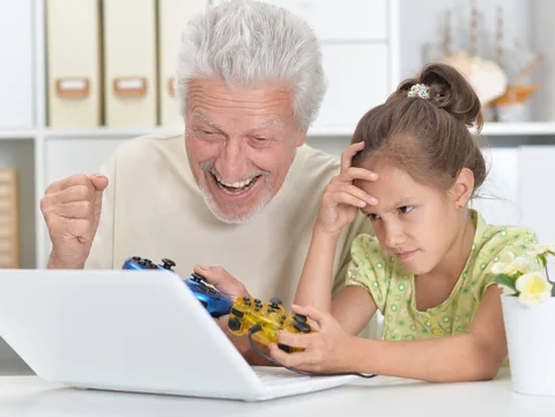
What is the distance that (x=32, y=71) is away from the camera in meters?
2.32

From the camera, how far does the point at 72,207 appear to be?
1.30m

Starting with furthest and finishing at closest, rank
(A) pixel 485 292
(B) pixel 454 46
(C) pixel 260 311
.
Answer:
(B) pixel 454 46
(A) pixel 485 292
(C) pixel 260 311

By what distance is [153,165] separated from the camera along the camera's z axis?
1.69 m

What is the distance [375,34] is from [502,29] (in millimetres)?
505

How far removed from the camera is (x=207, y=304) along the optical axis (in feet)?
3.33

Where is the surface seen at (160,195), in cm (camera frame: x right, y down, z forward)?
(-21, -2, 167)

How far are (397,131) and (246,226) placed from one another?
0.42 m

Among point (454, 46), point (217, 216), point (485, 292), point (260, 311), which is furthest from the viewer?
point (454, 46)

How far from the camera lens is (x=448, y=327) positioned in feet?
4.42

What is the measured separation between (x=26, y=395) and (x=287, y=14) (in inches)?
30.0

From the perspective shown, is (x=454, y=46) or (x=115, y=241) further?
(x=454, y=46)

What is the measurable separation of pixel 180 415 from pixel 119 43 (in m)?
1.61

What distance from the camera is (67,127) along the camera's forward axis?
2318 millimetres

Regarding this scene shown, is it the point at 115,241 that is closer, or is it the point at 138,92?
the point at 115,241

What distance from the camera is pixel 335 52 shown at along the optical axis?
239 cm

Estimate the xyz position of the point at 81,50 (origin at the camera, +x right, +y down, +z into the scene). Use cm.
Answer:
(-48, -38, 229)

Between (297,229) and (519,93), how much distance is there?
1.16 m

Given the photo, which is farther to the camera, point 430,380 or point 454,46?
point 454,46

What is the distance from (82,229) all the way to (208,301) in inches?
14.8

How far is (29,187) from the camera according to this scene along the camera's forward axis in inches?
103

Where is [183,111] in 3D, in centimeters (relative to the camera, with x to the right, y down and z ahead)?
(-15, -15, 150)

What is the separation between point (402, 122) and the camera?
131 cm
